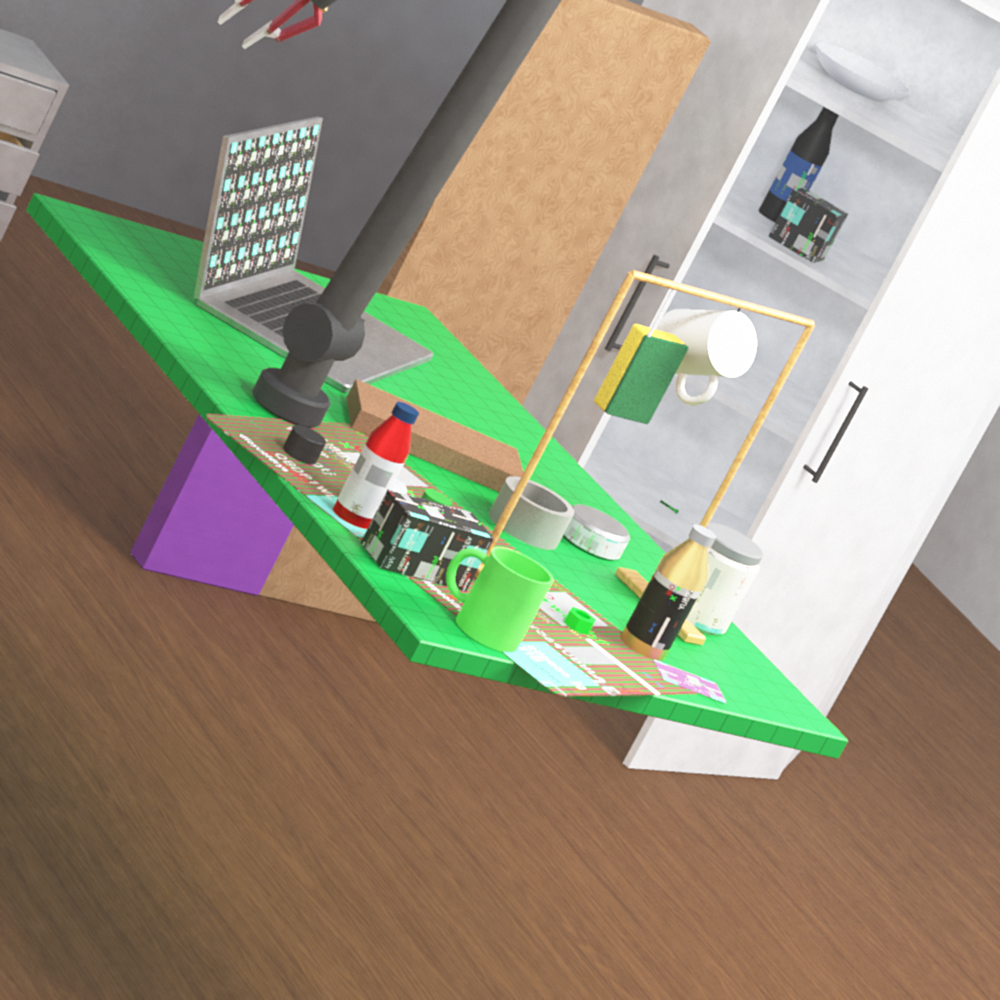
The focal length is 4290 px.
### What's the camera's distance to pixel (329, 353)?
Its depth is about 5.20 m.

### what depth is the mug at (710, 346) at
The depth is 5.02 m.

### camera-to-pixel (593, 301) minus camera-to-box at (438, 438)?
Around 1.46 m, I think.

### How far away from the viewer does the bottle at (669, 596) sit?
Roughly 5.03 m.

### i need the depth for pixel (320, 405)
5.23 m.

### Depth reading at the sponge at (641, 374)?
I'd estimate 5.02 m.

### Can you tell how far pixel (3, 846) is from the camera?
Close to 5.41 m.

